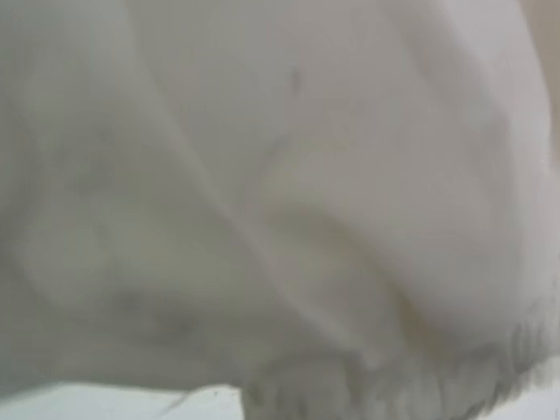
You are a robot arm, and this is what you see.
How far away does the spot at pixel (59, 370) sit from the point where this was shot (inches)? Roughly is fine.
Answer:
5 in
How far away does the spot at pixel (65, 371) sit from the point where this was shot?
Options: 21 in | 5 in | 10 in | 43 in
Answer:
5 in
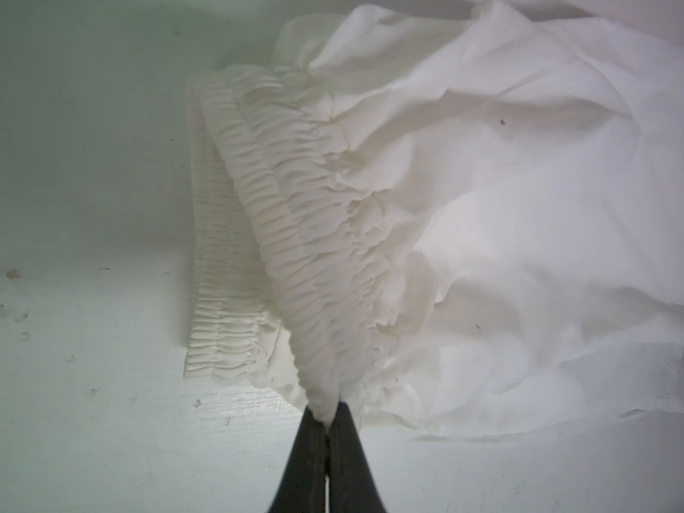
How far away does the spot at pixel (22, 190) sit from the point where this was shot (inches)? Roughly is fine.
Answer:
5 in
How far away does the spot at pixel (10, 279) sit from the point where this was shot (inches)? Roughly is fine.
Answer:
5 in
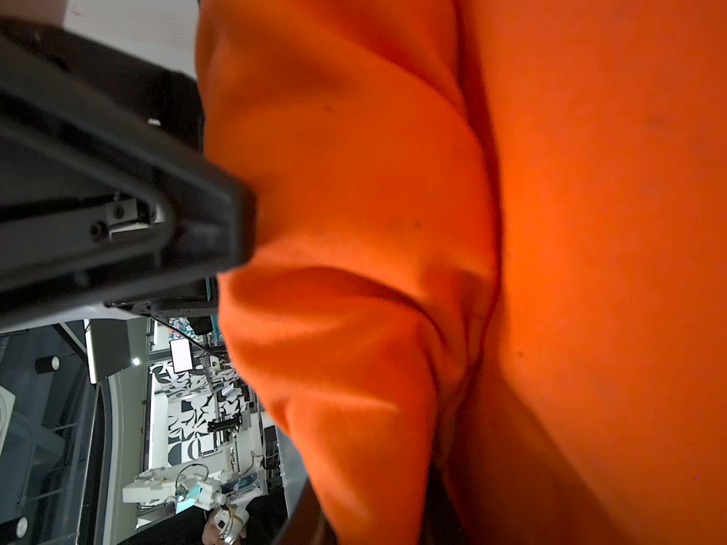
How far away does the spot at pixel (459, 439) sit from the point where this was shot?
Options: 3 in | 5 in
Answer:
3 in
